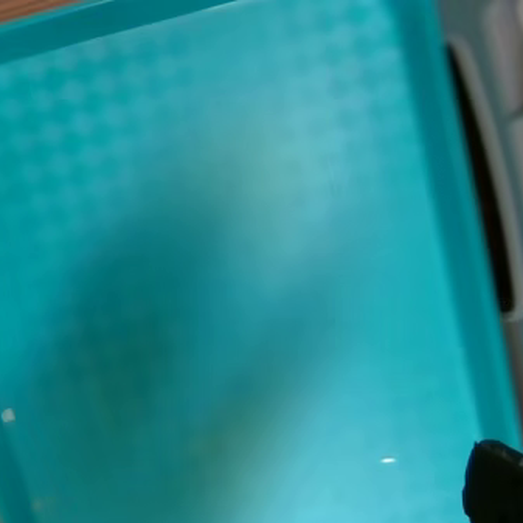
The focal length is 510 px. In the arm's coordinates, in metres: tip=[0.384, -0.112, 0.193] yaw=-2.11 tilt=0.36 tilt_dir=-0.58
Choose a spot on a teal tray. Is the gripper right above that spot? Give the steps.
Teal tray: pixel (183, 194)
Where the gripper would land: (220, 308)
Offset right in the picture ≈ -0.022 m
Offset up in the picture ≈ 0.064 m
Picture right, in the arm's axes = (cos(yaw), sin(yaw)) = (cos(-2.11), sin(-2.11)) = (-0.513, -0.858)
Picture up, in the arm's axes = (-sin(yaw), cos(yaw)) = (0.858, -0.513)
Move = offset right × picture right + offset up × picture up = -0.022 × (-0.513, -0.858) + 0.064 × (0.858, -0.513) = (0.066, -0.014) m
New position = tip + move = (0.384, -0.112) + (0.066, -0.014) = (0.450, -0.126) m
Distance to move = √(0.066² + (-0.014)²) = 0.067 m
Lined up (within 0.02 m)? 0.067 ≥ 0.02, so no
